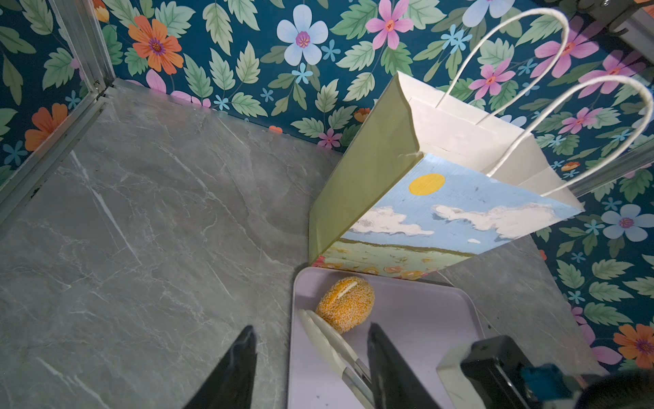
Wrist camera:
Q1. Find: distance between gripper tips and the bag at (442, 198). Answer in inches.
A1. 7.4

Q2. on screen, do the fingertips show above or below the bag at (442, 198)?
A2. below

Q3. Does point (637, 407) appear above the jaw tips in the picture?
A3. no

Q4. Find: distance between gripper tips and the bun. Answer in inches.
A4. 9.7

